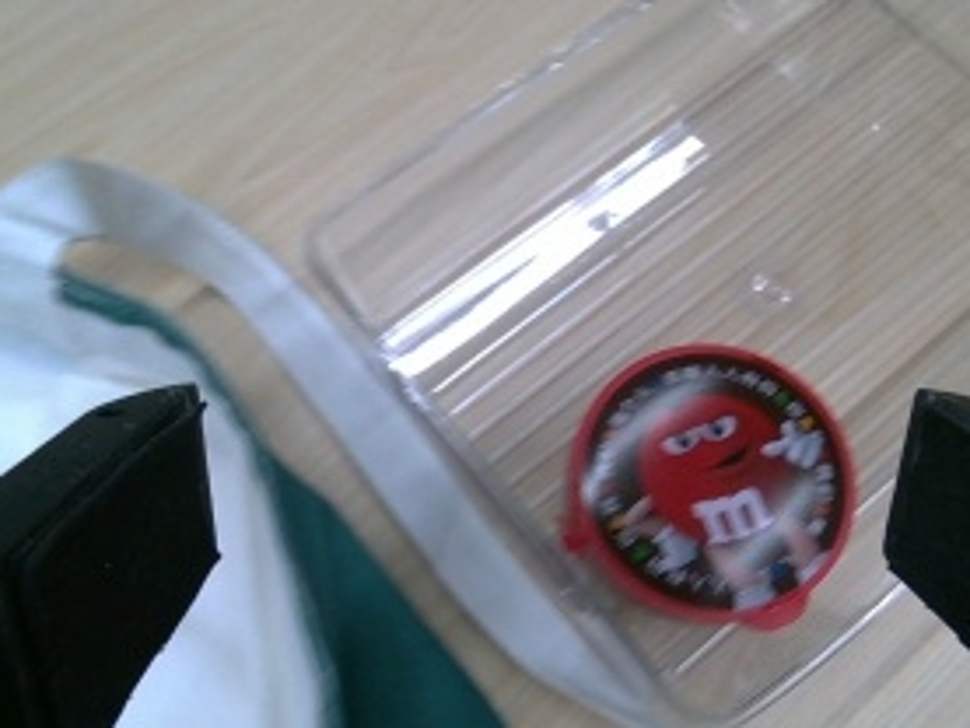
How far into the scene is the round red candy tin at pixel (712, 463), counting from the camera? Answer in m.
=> 0.176 meters.
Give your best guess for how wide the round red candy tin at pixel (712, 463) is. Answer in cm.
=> 6.4 centimeters.
